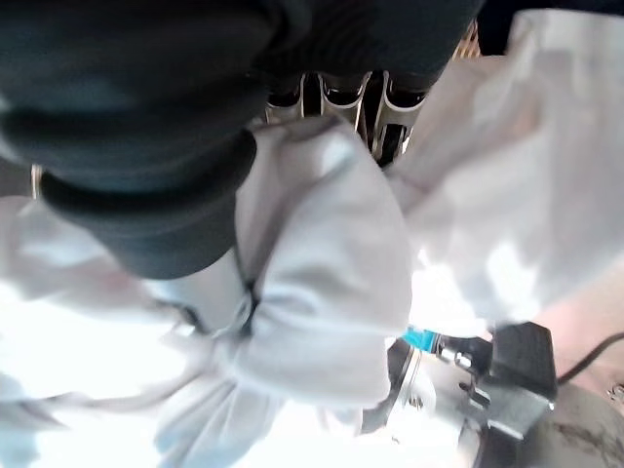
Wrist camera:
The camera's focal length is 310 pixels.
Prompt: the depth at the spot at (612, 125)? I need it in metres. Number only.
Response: 0.141

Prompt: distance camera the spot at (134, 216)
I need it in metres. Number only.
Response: 0.069

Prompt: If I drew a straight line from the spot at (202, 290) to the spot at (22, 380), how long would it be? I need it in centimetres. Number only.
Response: 9.1

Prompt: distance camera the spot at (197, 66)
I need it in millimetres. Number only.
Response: 49

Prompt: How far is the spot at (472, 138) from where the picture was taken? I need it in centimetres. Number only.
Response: 13.4

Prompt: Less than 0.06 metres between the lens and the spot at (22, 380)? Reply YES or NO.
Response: NO.

